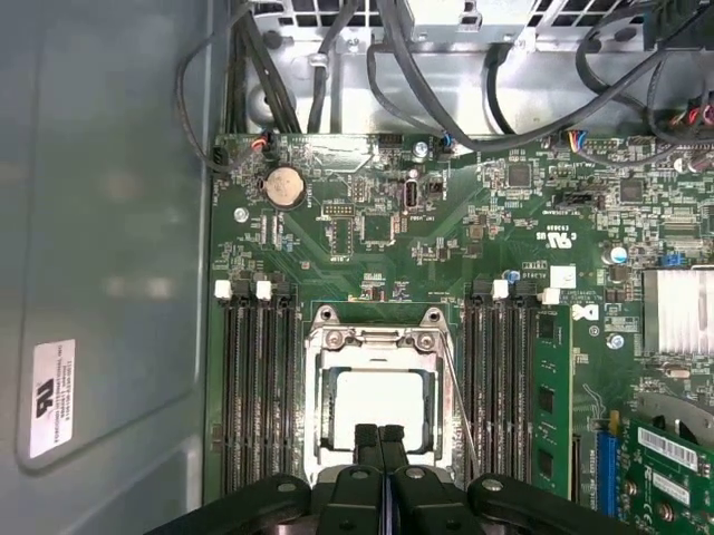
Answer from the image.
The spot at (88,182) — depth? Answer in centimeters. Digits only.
13.7

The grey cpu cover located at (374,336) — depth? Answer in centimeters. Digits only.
22.4

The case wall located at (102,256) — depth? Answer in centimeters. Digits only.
14.5

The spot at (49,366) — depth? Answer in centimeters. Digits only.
12.2

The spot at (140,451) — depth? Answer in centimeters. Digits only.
17.1

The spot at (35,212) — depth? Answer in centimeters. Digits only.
11.5

